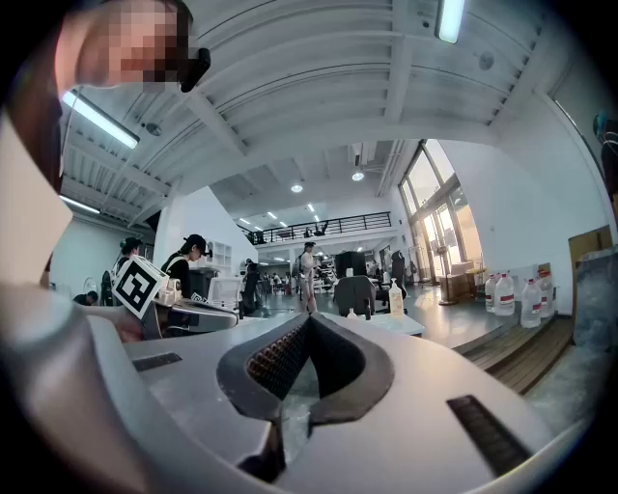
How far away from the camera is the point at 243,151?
161.0cm

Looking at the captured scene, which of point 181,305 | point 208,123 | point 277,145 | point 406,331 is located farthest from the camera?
point 277,145

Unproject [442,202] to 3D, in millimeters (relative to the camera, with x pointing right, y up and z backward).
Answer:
(3547, 1098, -2993)

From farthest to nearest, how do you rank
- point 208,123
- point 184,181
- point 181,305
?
point 184,181
point 208,123
point 181,305

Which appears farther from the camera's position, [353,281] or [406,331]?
[353,281]

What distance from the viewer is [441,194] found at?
2.94 meters

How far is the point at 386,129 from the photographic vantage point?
1.28 metres

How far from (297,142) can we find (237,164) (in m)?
0.87

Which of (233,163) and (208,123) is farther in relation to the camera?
(233,163)

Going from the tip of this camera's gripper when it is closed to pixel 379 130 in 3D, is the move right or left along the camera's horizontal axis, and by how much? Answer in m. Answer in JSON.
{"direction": "right", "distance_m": 0.804}

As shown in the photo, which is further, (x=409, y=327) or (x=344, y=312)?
(x=344, y=312)

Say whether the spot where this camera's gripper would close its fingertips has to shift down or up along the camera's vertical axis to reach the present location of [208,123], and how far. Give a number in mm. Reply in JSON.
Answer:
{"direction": "up", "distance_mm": 1319}

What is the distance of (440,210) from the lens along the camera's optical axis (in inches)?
125.72

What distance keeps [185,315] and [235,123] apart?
200.1 centimetres

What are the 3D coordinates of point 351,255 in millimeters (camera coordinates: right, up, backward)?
(722, -200, -2401)

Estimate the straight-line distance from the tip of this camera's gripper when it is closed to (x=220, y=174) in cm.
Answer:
236.7

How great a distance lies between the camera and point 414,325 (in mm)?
736

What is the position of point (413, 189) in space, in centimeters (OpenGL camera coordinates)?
(374.8, 193.2, -439.9)

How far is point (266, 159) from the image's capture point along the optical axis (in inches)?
65.58

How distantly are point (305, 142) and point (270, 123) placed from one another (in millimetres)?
473

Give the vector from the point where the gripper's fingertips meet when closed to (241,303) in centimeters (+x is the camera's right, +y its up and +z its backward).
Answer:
(-102.8, -87.3, -192.6)

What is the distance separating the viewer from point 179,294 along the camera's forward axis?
20.1 cm

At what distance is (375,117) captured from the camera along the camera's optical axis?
4.263 feet

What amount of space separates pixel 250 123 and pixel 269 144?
1.136 feet

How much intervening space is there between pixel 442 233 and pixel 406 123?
348.3 centimetres

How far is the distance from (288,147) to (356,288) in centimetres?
180.0

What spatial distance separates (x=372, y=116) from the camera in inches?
51.17
